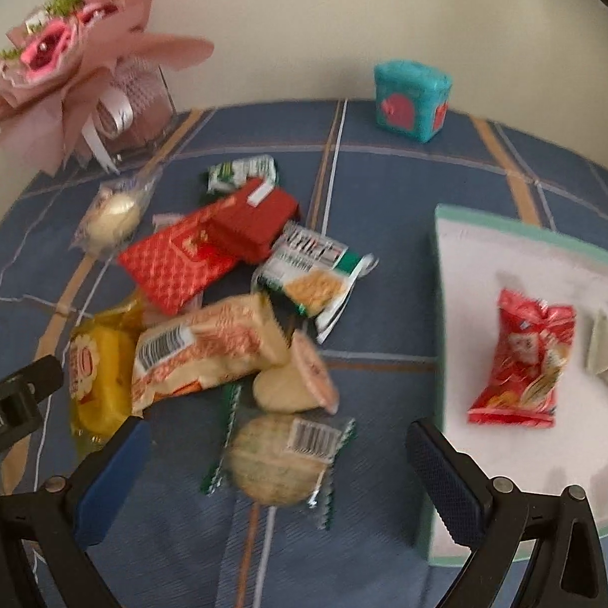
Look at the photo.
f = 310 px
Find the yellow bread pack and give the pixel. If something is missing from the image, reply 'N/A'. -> (100,376)
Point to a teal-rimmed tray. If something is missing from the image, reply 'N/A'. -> (445,366)
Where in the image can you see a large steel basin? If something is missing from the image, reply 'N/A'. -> N/A
